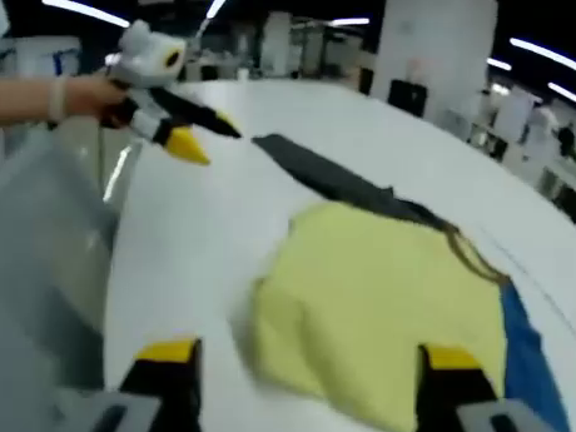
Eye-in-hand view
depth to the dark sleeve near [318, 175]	0.461 m
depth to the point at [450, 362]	0.076 m
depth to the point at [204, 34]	4.320 m
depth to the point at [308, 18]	4.368 m
